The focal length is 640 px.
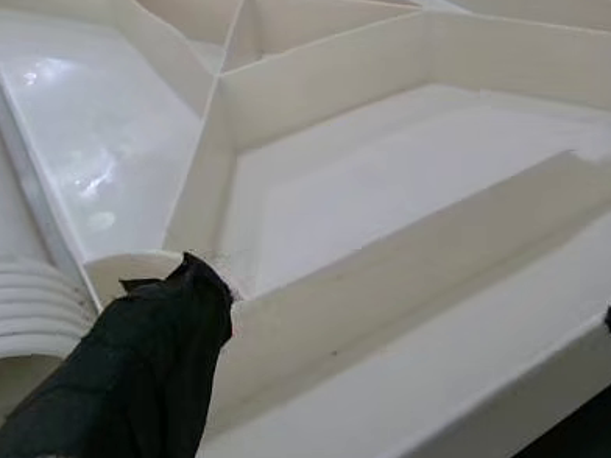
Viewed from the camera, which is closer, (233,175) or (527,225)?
(527,225)

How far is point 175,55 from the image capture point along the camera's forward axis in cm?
25.7

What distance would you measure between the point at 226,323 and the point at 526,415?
0.189ft

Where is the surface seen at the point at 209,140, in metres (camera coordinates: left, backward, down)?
(0.031, -0.206, -0.028)

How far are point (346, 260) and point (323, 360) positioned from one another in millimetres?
28

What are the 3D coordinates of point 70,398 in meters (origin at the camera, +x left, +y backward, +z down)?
(0.023, -0.066, 0.017)

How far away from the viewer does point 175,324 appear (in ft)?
0.275

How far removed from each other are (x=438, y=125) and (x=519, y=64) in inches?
1.66

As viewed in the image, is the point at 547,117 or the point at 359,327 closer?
the point at 359,327

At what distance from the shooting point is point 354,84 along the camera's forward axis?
0.801 ft

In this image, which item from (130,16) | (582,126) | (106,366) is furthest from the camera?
(130,16)

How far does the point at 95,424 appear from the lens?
6.4 cm

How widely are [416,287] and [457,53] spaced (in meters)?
0.131

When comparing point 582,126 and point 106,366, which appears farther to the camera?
point 582,126

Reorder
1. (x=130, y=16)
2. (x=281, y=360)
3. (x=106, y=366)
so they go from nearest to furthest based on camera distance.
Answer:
(x=106, y=366)
(x=281, y=360)
(x=130, y=16)

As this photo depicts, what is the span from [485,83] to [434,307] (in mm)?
126

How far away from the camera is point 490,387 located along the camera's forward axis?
0.104 meters

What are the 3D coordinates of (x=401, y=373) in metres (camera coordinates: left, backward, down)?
(-0.021, -0.141, 0.032)

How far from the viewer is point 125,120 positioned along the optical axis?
0.827 feet

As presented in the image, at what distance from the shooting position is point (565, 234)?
6.75 inches

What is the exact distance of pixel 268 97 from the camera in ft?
0.754

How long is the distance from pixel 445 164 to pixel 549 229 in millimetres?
52

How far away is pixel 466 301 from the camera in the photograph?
15.7 centimetres
